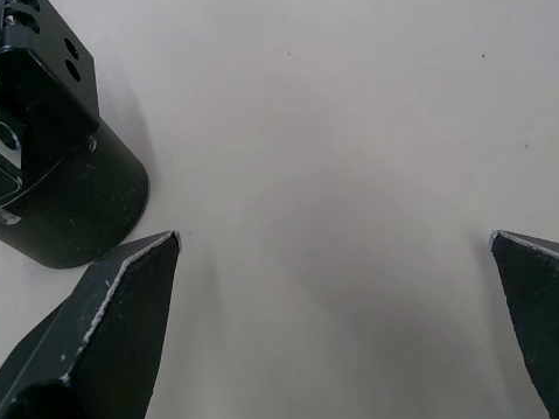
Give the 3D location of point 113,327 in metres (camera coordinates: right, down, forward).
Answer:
(-0.024, 0.017, 0.068)

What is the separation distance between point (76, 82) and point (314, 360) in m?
0.085

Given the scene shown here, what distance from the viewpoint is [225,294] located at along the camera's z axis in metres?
0.119

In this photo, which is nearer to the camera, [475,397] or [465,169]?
[475,397]

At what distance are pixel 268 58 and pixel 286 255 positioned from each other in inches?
3.34

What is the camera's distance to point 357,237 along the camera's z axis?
0.118m

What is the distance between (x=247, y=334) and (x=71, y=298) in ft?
0.164

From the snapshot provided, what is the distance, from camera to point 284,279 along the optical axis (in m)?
0.117

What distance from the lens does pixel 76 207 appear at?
127mm

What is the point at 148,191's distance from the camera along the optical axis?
151 mm

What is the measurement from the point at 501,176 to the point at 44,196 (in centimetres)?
11.6

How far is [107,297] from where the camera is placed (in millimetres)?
69

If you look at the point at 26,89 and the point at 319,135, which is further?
the point at 319,135

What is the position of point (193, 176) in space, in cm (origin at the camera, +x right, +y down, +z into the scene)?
(-2.7, -1.0, 14.7)

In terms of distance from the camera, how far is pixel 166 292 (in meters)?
0.095

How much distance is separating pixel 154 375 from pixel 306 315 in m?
0.039

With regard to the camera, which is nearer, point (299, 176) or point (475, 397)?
point (475, 397)

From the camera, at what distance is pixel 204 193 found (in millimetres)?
141

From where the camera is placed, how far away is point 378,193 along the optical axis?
12.4 cm

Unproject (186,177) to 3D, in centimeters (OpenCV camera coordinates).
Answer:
(-2.9, -1.0, 14.7)
